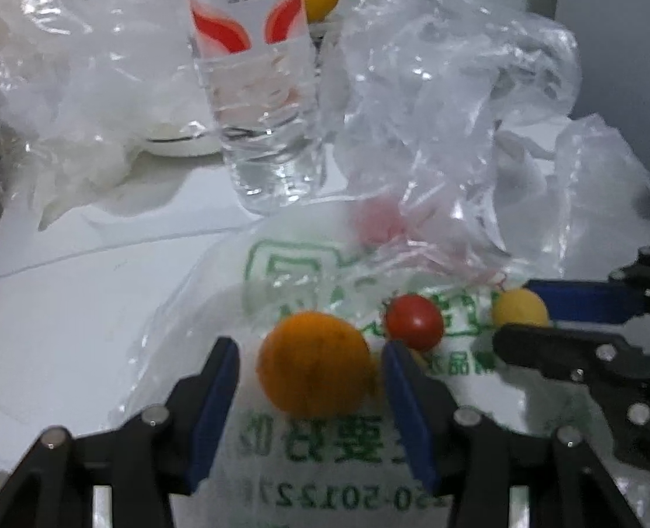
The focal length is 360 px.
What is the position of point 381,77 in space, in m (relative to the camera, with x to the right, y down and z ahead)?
(0.027, -0.086, 0.148)

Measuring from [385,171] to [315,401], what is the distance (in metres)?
0.10

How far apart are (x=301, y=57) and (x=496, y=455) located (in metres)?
0.18

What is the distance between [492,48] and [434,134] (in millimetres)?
55

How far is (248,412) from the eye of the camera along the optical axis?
14.8 cm

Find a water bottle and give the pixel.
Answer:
[258, 75]

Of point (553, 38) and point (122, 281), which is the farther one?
point (122, 281)

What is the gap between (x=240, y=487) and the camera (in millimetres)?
126

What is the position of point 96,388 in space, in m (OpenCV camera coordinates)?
(-0.122, 0.068, 0.156)

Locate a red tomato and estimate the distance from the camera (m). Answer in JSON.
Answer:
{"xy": [414, 321], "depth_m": 0.150}

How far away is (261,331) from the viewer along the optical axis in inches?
5.98

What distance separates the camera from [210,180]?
260mm

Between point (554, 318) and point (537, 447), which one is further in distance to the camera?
point (554, 318)

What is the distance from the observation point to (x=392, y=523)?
114 millimetres

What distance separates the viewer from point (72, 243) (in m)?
0.23

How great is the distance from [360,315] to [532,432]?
0.339 ft

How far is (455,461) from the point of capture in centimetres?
6.8

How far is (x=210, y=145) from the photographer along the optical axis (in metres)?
0.25

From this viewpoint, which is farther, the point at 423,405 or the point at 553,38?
the point at 553,38
